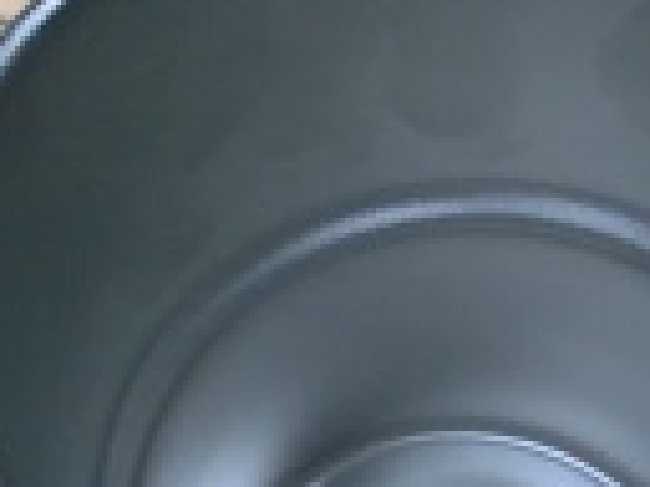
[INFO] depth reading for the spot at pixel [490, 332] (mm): 117
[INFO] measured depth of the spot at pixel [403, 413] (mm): 123
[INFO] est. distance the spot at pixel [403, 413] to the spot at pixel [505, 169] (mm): 33
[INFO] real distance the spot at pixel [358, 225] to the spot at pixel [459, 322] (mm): 18
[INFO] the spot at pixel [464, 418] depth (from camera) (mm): 124
